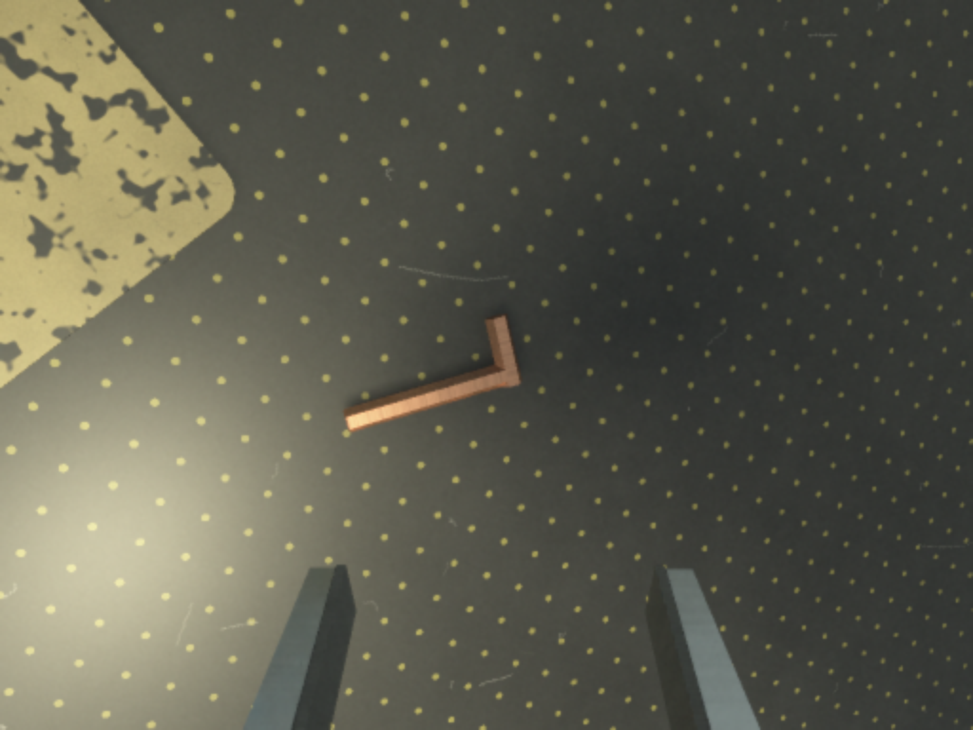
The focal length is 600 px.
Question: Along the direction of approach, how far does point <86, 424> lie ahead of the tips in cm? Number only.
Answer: 7.0

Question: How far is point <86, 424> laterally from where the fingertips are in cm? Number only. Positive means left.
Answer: +13.9

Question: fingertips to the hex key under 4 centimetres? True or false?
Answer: False

